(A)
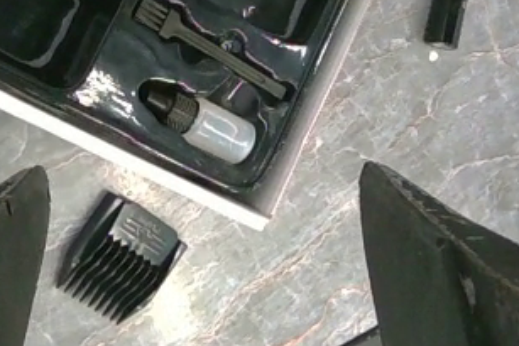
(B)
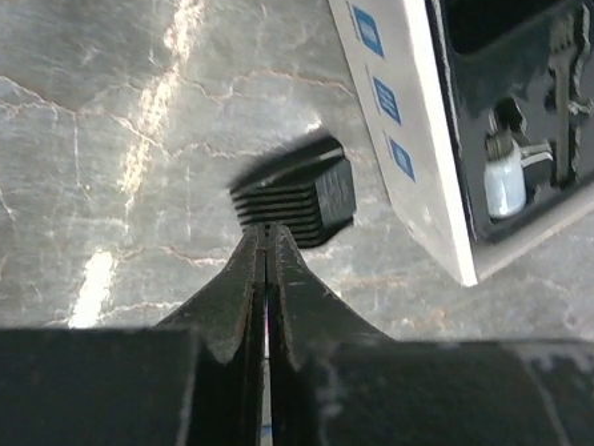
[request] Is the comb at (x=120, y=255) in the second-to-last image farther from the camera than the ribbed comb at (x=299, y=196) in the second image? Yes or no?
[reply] Yes.
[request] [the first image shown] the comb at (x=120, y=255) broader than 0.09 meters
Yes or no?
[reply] No.
